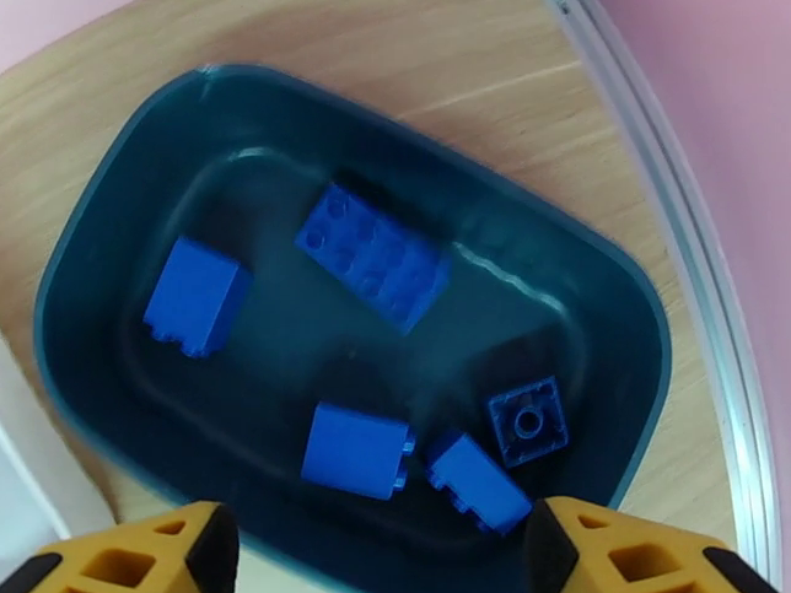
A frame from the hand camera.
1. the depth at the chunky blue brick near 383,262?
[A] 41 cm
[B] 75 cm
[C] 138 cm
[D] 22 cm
D
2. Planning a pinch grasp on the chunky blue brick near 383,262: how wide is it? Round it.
3 cm
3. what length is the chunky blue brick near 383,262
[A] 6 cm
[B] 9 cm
A
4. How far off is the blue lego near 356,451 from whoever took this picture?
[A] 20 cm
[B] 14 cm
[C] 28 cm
A
